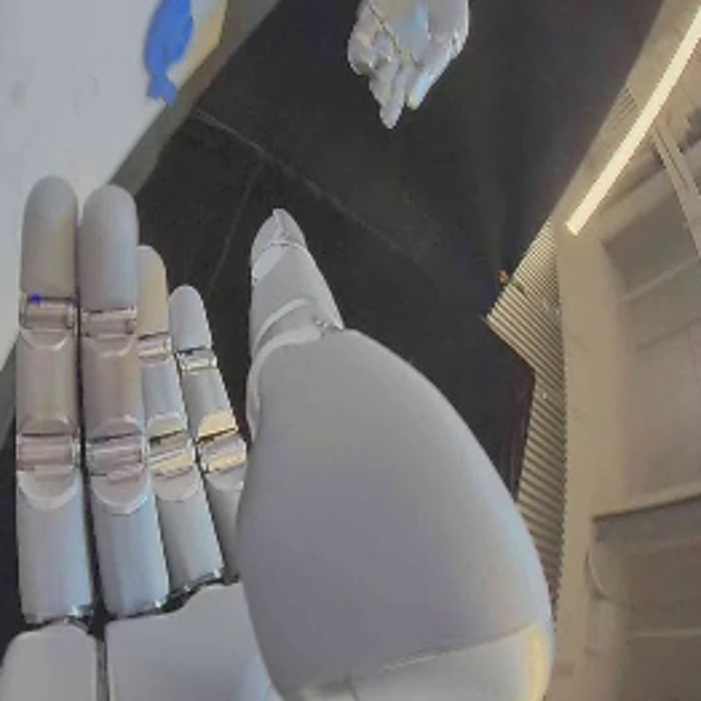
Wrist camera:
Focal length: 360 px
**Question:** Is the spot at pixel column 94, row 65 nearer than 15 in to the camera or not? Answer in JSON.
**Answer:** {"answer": true}

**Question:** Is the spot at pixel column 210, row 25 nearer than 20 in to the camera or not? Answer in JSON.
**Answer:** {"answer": true}

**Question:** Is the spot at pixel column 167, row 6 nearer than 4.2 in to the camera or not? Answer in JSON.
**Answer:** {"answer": false}

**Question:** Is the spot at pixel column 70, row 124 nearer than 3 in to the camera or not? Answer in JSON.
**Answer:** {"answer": false}

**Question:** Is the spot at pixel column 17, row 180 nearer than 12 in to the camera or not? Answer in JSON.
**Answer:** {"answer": true}

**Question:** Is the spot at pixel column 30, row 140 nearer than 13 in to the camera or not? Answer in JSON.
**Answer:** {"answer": true}

